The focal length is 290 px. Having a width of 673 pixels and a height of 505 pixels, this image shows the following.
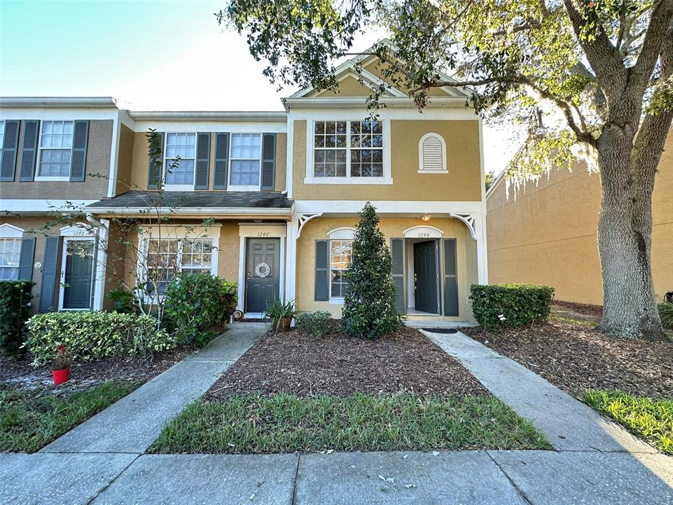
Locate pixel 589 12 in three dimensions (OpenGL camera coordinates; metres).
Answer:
(4.04, 3.82, -4.63)

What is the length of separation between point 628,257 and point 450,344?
13.1 ft

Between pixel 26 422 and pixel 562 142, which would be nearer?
pixel 26 422

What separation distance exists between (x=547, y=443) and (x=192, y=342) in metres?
5.45

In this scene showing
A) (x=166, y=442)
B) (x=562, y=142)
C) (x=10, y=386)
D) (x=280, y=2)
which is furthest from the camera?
(x=562, y=142)

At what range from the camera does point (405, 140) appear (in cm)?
764

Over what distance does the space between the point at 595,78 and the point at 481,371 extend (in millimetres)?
6788

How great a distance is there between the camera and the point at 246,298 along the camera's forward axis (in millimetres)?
8039

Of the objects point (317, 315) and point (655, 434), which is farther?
point (317, 315)

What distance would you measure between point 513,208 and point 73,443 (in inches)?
669

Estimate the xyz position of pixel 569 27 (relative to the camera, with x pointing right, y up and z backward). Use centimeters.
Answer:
(486, 468, -606)

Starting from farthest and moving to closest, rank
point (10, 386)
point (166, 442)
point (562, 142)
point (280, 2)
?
point (562, 142)
point (280, 2)
point (10, 386)
point (166, 442)

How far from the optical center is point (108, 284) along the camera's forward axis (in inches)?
299

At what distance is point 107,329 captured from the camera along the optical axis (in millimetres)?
4629

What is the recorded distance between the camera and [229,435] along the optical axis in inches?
103

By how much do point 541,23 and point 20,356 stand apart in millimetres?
11529

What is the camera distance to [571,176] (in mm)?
11469

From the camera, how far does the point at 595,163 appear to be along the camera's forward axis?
6.99 m

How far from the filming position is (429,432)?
2658 millimetres

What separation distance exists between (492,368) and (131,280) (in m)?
8.95

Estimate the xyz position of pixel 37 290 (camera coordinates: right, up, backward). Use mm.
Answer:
(-7932, -1001, -7695)

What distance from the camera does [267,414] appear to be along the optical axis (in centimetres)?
297

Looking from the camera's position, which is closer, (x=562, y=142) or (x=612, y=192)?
(x=612, y=192)
